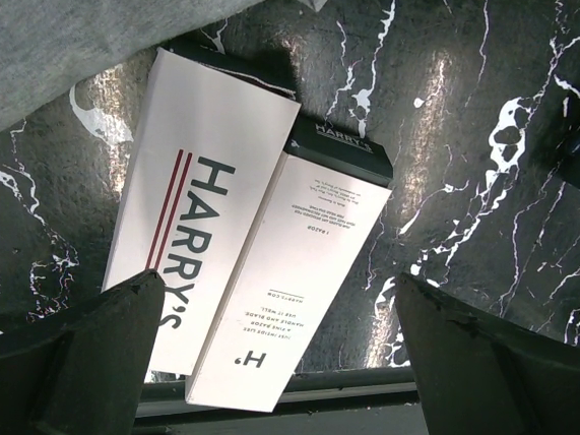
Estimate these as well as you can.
Query: Which is the more distant of the black marbled table located at <489, 134> and the shirt located at <61, 43>? Use a full sentence.
Result: Given the black marbled table located at <489, 134> and the shirt located at <61, 43>, the farther one from the lens is the black marbled table.
Query: Which is the more distant of the spot at <185, 74> and the spot at <80, 374>? Use a full sentence.
Result: Given the spot at <185, 74> and the spot at <80, 374>, the farther one from the lens is the spot at <185, 74>.
Query: Which is the more distant of the spot at <330, 69> and the spot at <370, 285>? Use a full sentence.
Result: Given the spot at <330, 69> and the spot at <370, 285>, the farther one from the lens is the spot at <370, 285>.
Query: Which is the more distant of the spot at <150, 14> and the spot at <475, 136>? Use a full sentence.
Result: Given the spot at <150, 14> and the spot at <475, 136>, the farther one from the lens is the spot at <475, 136>.
Query: Has the spot at <154, 331> got more than 6cm of space between it and the camera? Return a boolean.
Result: True
Query: Length of the straight line joining the shirt located at <61, 43> and the black marbled table located at <489, 134>, in centimetres? Use a full sentence.
Result: Measured in 3D, the distance from the shirt located at <61, 43> to the black marbled table located at <489, 134> is 21.2cm.
